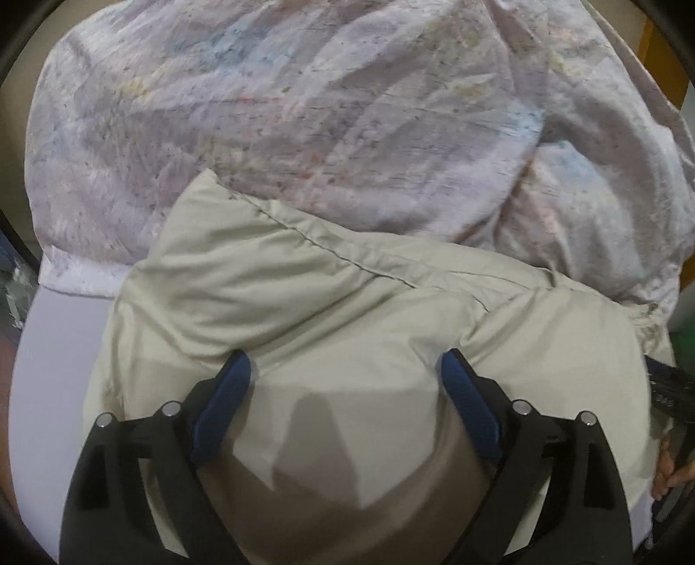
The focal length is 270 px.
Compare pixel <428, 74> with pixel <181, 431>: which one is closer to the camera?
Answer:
Looks like pixel <181, 431>.
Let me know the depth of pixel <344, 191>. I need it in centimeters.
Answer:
Depth: 16 cm.
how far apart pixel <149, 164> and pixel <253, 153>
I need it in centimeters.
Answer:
Around 8 cm, point to point.
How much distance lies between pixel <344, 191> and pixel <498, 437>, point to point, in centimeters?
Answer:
The distance is about 15 cm.
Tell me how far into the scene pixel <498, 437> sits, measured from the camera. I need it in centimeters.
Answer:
I'd estimate 6 cm.
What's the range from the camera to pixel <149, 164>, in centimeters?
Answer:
Approximately 13 cm.
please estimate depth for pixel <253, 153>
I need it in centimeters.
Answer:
The camera is 14 cm from pixel <253, 153>.
